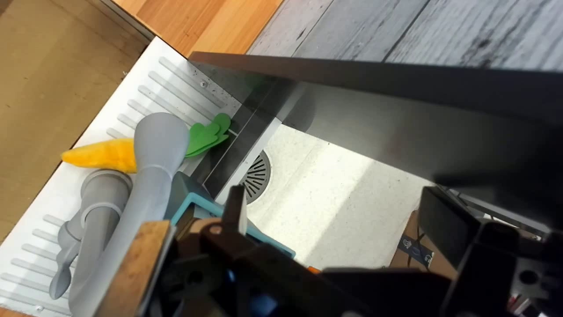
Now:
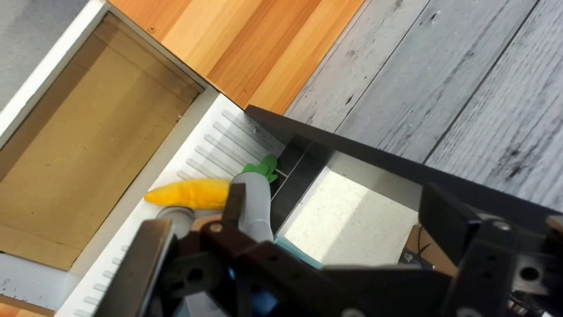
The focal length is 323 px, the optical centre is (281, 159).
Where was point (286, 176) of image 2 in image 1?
[237, 135]
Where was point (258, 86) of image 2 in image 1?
[203, 30]
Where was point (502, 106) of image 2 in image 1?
out of view
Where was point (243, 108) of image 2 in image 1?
[186, 56]
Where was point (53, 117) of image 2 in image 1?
out of view
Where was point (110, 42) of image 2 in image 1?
out of view
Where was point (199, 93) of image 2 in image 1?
[145, 45]
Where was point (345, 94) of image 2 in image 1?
[298, 29]
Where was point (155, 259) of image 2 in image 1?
on the gripper
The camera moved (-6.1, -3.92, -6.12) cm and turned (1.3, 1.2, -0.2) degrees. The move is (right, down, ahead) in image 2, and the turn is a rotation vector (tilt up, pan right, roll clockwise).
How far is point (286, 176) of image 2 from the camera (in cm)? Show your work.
Same point in image 1: (237, 135)
Lens distortion: small
Without the rotation = (237, 135) rotated by (-1.3, -1.2, 0.2) degrees = (230, 142)
Parallax in x = 230 − 286 = -56 px
Pixels from centre = 230 − 281 = -51 px
Depth = (focal length × move right − pixels from centre × move ahead) ÷ parallax = (323 × (-6.1) − (-51) × (-6.12)) ÷ (-56) = (-1970.3 − 312.12) ÷ (-56) = -2282.42 ÷ (-56) = 40.8 cm
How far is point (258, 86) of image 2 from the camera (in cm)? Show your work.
Same point in image 1: (203, 30)
Lens distortion: small
Without the rotation = (203, 30) rotated by (-1.3, -1.2, 0.2) degrees = (197, 37)
Parallax in x = 197 − 258 = -61 px
Pixels from centre = 197 − 281 = -84 px
Depth = (focal length × move right − pixels from centre × move ahead) ÷ parallax = (323 × (-6.1) − (-84) × (-6.12)) ÷ (-61) = (-1970.3 − 514.08) ÷ (-61) = -2484.38 ÷ (-61) = 40.7 cm
